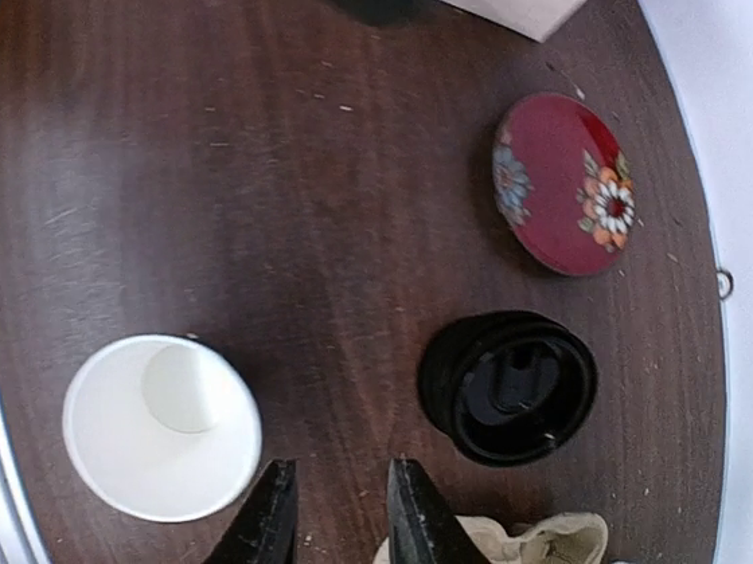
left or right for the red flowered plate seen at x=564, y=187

right

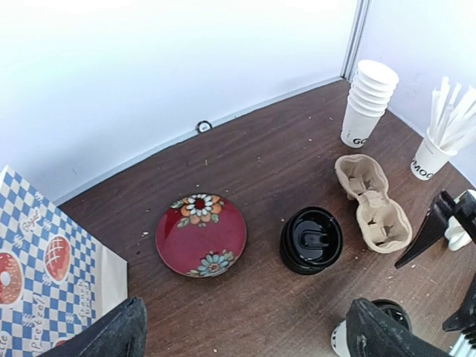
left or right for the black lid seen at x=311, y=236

right

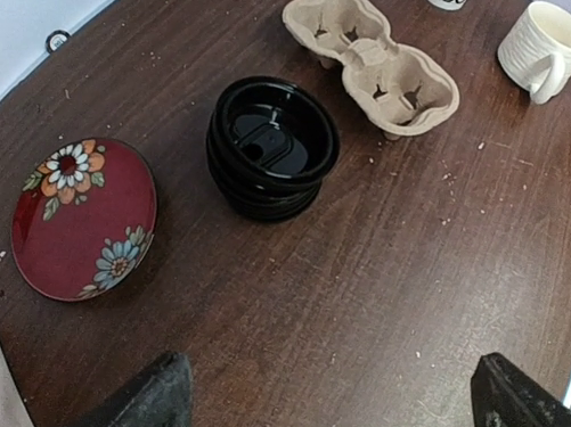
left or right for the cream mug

right

